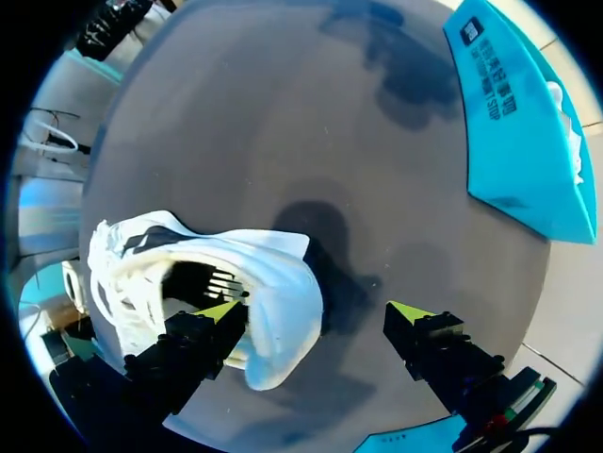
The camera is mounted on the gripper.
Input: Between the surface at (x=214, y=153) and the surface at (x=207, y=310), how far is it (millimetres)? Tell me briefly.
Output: Measured point to point, the surface at (x=207, y=310) and the surface at (x=214, y=153) are 158 millimetres apart.
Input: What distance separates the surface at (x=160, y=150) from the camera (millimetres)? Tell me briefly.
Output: The surface at (x=160, y=150) is at a depth of 172 millimetres.
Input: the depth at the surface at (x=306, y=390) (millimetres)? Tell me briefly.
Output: The estimated depth of the surface at (x=306, y=390) from the camera is 189 millimetres.
